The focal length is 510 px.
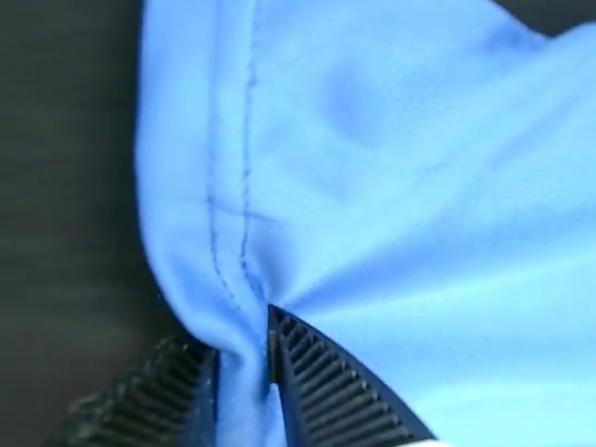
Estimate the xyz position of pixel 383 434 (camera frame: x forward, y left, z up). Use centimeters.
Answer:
(8.4, -1.4, -3.5)

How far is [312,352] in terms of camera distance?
0.105 m

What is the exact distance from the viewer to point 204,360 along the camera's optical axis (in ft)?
0.346

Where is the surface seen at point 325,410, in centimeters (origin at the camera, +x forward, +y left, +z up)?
(9.0, -0.5, -3.3)

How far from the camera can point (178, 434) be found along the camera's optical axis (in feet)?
0.277

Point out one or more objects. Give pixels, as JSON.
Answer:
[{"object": "blue shirt", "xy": [416, 185]}]

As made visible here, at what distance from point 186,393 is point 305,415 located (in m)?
0.023

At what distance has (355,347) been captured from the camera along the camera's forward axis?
135mm

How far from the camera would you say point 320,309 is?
13.1 centimetres

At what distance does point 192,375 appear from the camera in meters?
0.099

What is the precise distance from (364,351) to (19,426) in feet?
0.317

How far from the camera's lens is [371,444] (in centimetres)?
8.2

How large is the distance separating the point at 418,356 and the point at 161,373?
0.071 m

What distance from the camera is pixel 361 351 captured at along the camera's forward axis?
135mm
